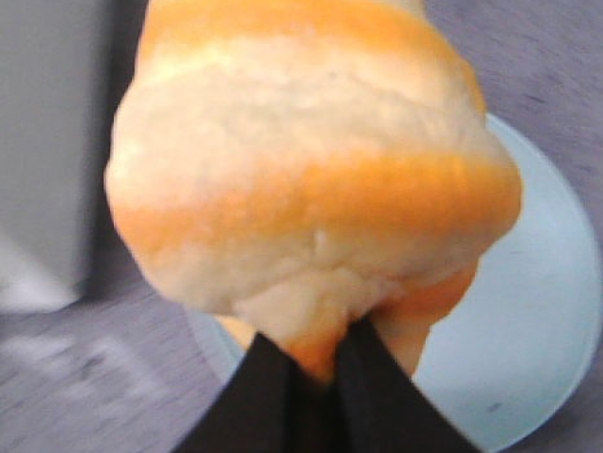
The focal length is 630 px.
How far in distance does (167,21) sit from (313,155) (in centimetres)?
3.8

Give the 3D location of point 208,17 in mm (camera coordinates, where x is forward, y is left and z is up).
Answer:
(107, 16, 36)

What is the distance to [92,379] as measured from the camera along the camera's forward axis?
0.317m

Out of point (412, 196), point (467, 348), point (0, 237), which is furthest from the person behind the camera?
point (467, 348)

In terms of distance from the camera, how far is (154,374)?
0.318m

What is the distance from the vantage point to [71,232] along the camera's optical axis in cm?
29.8

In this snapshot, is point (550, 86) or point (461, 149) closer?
point (461, 149)

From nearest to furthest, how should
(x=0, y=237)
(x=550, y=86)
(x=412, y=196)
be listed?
(x=412, y=196) → (x=0, y=237) → (x=550, y=86)

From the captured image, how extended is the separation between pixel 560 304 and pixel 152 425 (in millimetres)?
206

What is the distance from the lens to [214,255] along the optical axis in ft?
0.326

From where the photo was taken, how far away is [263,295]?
105 millimetres

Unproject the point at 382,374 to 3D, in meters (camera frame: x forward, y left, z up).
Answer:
(0.090, -0.011, -0.021)

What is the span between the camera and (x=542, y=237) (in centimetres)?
33.5

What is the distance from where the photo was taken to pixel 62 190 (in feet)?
0.943

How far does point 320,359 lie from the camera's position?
0.346 ft

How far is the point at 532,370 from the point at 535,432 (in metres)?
0.030

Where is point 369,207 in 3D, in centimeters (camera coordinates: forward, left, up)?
(9.9, -1.1, 0.3)

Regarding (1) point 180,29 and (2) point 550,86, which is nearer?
(1) point 180,29

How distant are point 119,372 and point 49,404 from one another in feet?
0.111

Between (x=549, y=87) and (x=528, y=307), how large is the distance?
0.150 meters

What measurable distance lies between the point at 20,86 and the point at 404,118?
18.9 cm

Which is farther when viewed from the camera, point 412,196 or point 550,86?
point 550,86

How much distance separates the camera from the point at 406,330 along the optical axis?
12.5 centimetres
